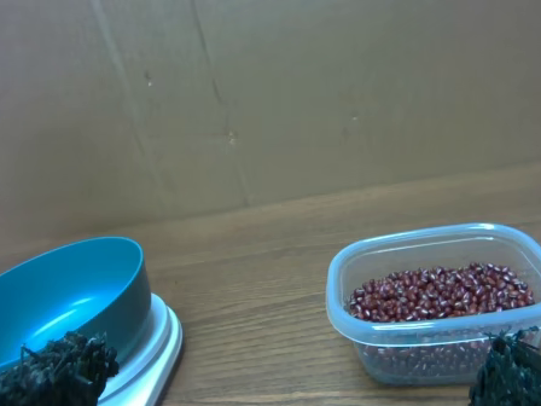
Determine the left-right offset of the scale @ x=129, y=398 from the fingertips. A rough figure will do.
left 132 mm
Determine the left-right offset of the bowl @ x=428, y=352 from the fingertips. A rough figure will do.
right 84 mm
How far must I push the gripper forward so the fingertips line up with the scale @ x=129, y=398? A rough figure will do.
approximately 145 mm
Still short of the bowl @ x=428, y=352 after the jaws advance 230 mm straight ahead? (yes/no)
no
Is the scale @ x=129, y=398 higher or lower than the gripper's aim point in the wrist camera, and by what distance? A rough figure will do.
down 185 mm
